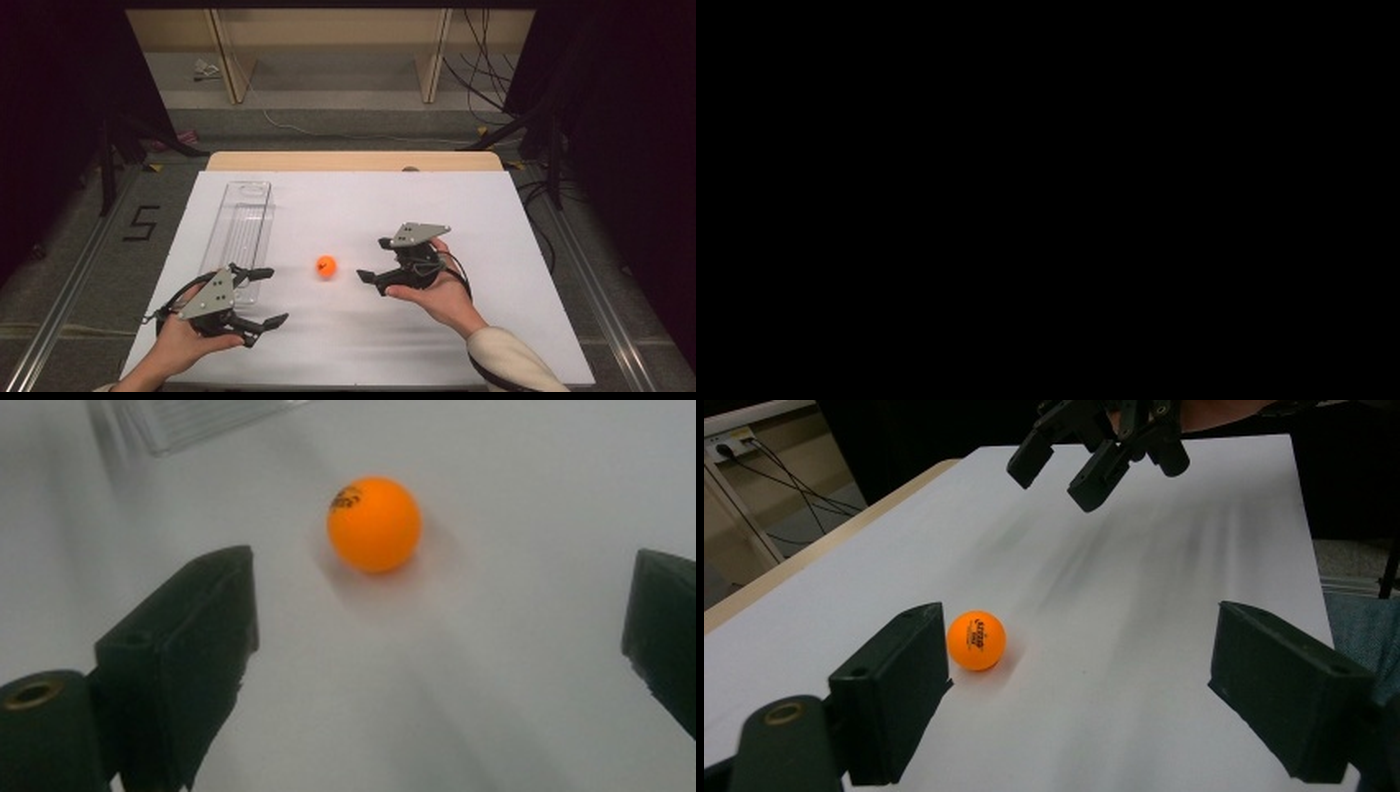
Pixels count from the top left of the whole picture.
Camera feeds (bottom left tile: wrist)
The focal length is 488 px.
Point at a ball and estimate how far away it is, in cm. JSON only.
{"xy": [373, 526], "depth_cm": 19.3}
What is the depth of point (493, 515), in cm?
23.9
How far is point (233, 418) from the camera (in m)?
0.30
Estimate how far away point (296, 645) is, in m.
0.20
